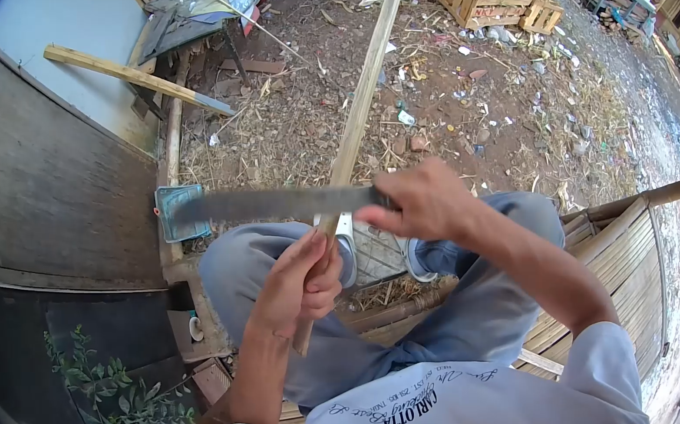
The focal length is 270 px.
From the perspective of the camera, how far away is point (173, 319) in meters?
1.04

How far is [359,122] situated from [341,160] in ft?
0.13

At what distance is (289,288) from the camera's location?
22.9cm

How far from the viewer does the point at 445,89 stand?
1314 millimetres

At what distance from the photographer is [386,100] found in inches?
51.45

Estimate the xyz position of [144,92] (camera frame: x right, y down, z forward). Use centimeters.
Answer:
(-109.6, -66.1, 107.8)

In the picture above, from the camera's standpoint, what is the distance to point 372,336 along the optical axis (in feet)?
2.83

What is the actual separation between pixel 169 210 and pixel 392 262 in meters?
1.07

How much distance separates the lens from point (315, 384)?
33.0 centimetres

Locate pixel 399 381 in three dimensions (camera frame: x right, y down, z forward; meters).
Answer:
(0.084, 0.247, 0.325)

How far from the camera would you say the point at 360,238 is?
751mm

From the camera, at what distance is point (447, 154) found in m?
1.25

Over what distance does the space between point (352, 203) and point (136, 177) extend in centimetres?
127.3

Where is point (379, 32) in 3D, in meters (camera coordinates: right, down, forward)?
(0.040, -0.191, 0.235)

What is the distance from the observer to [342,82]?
4.457 ft

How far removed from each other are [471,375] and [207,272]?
35.6 centimetres
